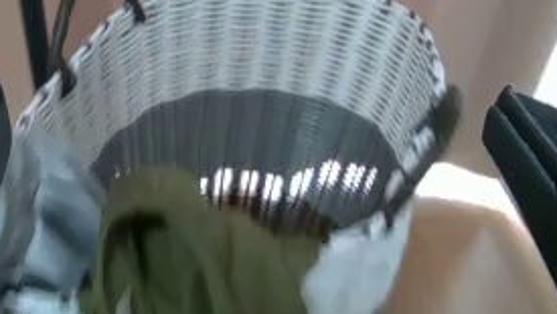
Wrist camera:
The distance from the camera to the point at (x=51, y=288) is 41.0 cm.
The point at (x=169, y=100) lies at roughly 73.9 cm from the camera.
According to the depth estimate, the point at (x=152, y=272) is 40.5 cm from the camera.
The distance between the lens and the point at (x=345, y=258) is 42.8 cm.
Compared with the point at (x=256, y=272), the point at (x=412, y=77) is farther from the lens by 29.5 cm.
